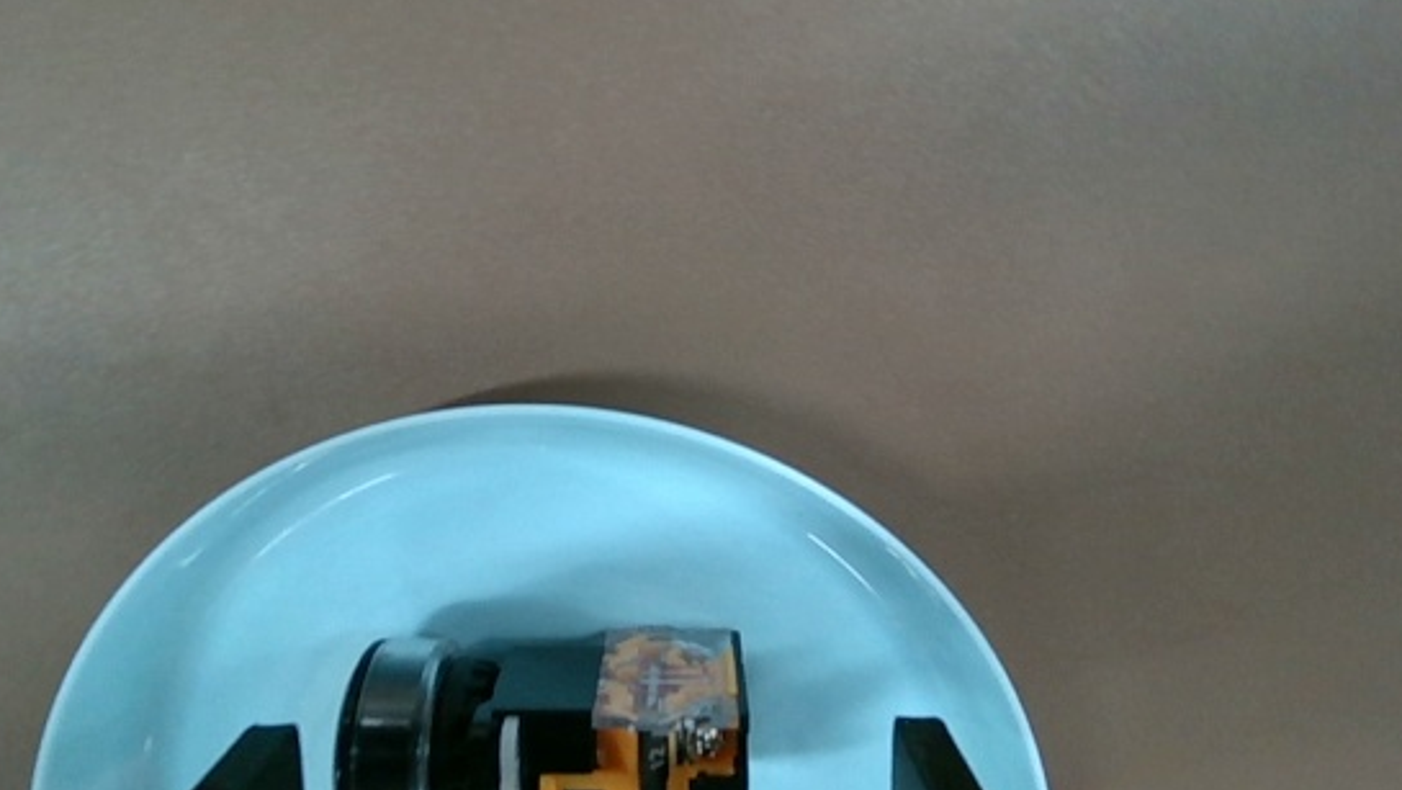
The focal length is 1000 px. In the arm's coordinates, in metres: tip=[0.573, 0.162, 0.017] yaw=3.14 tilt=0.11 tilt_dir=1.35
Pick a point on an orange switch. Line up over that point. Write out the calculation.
Orange switch: pixel (569, 757)
Spot straight below the gripper: (604, 740)
Offset right in the image: about -0.005 m
Offset up in the image: about 0.000 m
Image right, in the arm's axes = (cos(yaw), sin(yaw)) = (cos(3.14), sin(3.14)) = (-1.000, 0.002)
Image up, in the arm's axes = (-sin(yaw), cos(yaw)) = (-0.002, -1.000)
Move = offset right * image right + offset up * image up = -0.005 * (-1.000, 0.002) + 0.000 * (-0.002, -1.000) = (0.005, 0.000) m
New position = tip + move = (0.573, 0.162) + (0.005, 0.000) = (0.578, 0.162) m
Distance to move = sqrt(0.005^2 + 0.000^2) = 0.005 m
Lined up already (within 0.02 m)? 0.005 < 0.02, so yes
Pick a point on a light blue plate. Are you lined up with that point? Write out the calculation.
Light blue plate: pixel (225, 587)
Spot straight below the gripper: (604, 740)
Offset right in the image: about -0.073 m
Offset up in the image: about 0.017 m
Image right, in the arm's axes = (cos(yaw), sin(yaw)) = (cos(3.14), sin(3.14)) = (-1.000, 0.002)
Image up, in the arm's axes = (-sin(yaw), cos(yaw)) = (-0.002, -1.000)
Move = offset right * image right + offset up * image up = -0.073 * (-1.000, 0.002) + 0.017 * (-0.002, -1.000) = (0.073, -0.017) m
New position = tip + move = (0.573, 0.162) + (0.073, -0.017) = (0.646, 0.145) m
Distance to move = sqrt(0.073^2 + (-0.017)^2) = 0.075 m
Lined up (within 0.02 m)? 0.075 >= 0.02, so no
